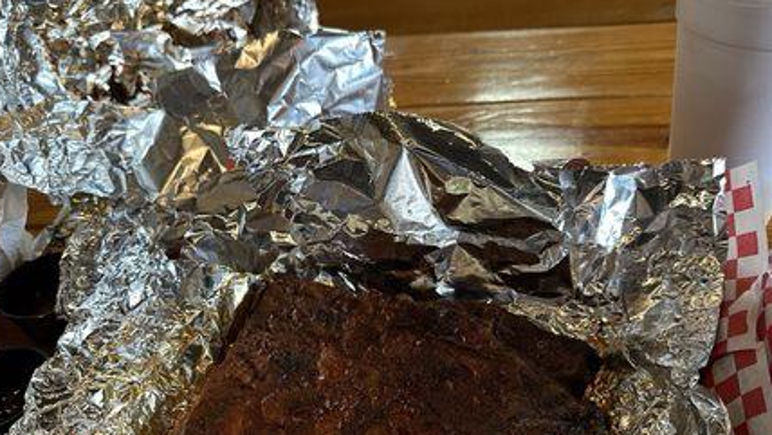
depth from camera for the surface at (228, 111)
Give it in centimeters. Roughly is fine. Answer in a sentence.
The estimated depth of the surface at (228, 111) from the camera is 70 cm.
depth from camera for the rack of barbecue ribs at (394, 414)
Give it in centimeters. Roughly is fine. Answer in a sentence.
The estimated depth of the rack of barbecue ribs at (394, 414) from the camera is 49 cm.
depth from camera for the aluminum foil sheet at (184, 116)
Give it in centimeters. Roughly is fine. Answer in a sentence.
The estimated depth of the aluminum foil sheet at (184, 116) from the camera is 67 cm.
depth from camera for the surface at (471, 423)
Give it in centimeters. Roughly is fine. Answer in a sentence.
The estimated depth of the surface at (471, 423) from the camera is 49 cm.
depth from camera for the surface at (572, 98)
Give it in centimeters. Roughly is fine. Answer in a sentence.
The estimated depth of the surface at (572, 98) from the camera is 74 cm.
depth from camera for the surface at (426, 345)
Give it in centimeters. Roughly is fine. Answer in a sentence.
The estimated depth of the surface at (426, 345) from the camera is 52 cm.
